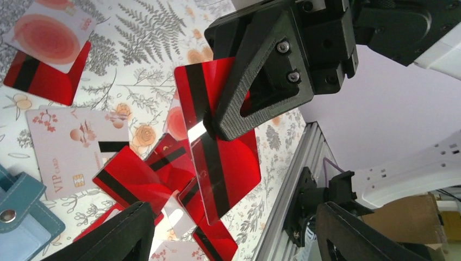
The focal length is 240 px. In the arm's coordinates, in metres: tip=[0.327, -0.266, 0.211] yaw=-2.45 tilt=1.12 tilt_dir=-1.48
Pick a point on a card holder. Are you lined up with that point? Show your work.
Card holder: at (31, 225)
Where the gripper would land if lowered vertically: (74, 223)
Gap right in the picture ≈ -0.034 m
Gap up in the picture ≈ -0.002 m
Picture right, in the arm's axes = (cos(yaw), sin(yaw)) = (cos(-2.45), sin(-2.45)) = (-0.770, -0.638)
Picture up, in the arm's axes = (-sin(yaw), cos(yaw)) = (0.638, -0.770)
Move = gap right · picture right + gap up · picture up = -0.034 · (-0.770, -0.638) + (-0.002) · (0.638, -0.770) = (0.025, 0.023) m
New position = tip + move = (0.327, -0.266) + (0.025, 0.023) = (0.352, -0.243) m
Distance to move = √(0.025² + 0.023²) = 0.034 m
Lined up (within 0.02 m)? 0.034 ≥ 0.02, so no
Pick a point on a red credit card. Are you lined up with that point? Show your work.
Red credit card: at (226, 160)
Where the gripper would land if lowered vertically: (74, 223)
Gap right in the picture ≈ 0.017 m
Gap up in the picture ≈ 0.030 m
Picture right, in the arm's axes = (cos(yaw), sin(yaw)) = (cos(-2.45), sin(-2.45)) = (-0.770, -0.638)
Picture up, in the arm's axes = (-sin(yaw), cos(yaw)) = (0.638, -0.770)
Move = gap right · picture right + gap up · picture up = 0.017 · (-0.770, -0.638) + 0.030 · (0.638, -0.770) = (0.006, -0.034) m
New position = tip + move = (0.327, -0.266) + (0.006, -0.034) = (0.333, -0.300) m
Distance to move = √(0.006² + (-0.034)²) = 0.035 m
Lined up (within 0.02 m)? 0.035 ≥ 0.02, so no
